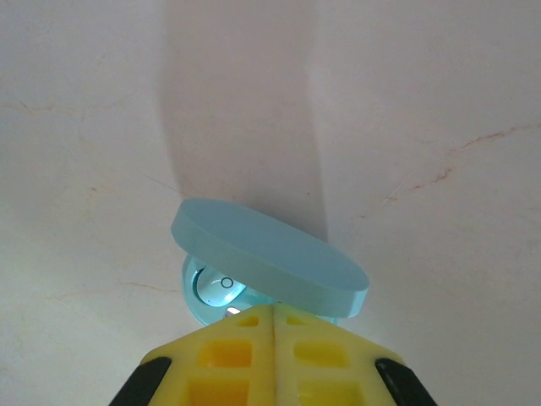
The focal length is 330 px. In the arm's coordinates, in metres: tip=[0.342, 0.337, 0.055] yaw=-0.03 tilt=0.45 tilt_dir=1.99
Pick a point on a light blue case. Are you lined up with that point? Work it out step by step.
Light blue case: pixel (282, 264)
Spot straight below the gripper: (293, 281)
Error right in the image ≈ 0.005 m (measured parallel to the ground, though from here the point appears left of the landing spot)
Error up in the image ≈ 0.020 m
Image right, in the arm's axes = (cos(yaw), sin(yaw)) = (cos(-0.03), sin(-0.03)) = (1.000, -0.030)
Image up, in the arm's axes = (-sin(yaw), cos(yaw)) = (0.030, 1.000)
Move = error right × image right + error up × image up = 0.005 × (1.000, -0.030) + 0.020 × (0.030, 1.000) = (0.006, 0.020) m
Goal = tip + move = (0.342, 0.337) + (0.006, 0.020) = (0.348, 0.357) m
Distance to move = √(0.006² + 0.020²) = 0.021 m
Lined up (within 0.02 m)? 0.021 ≥ 0.02, so no
